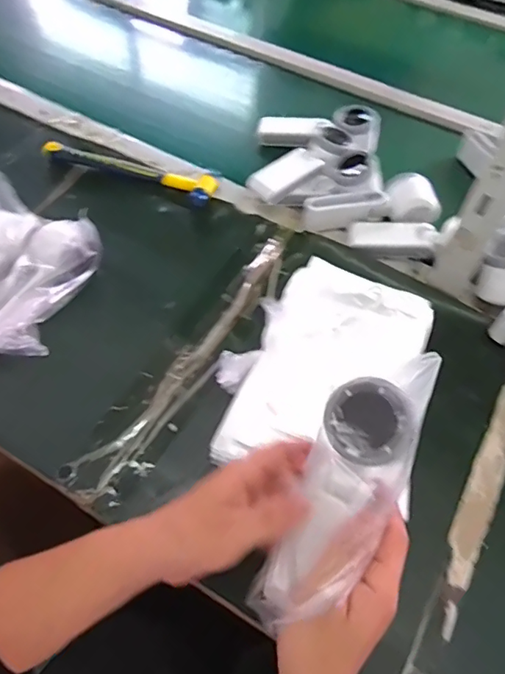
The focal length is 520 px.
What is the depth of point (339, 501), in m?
0.317
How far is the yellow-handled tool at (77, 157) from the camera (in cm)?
70.6
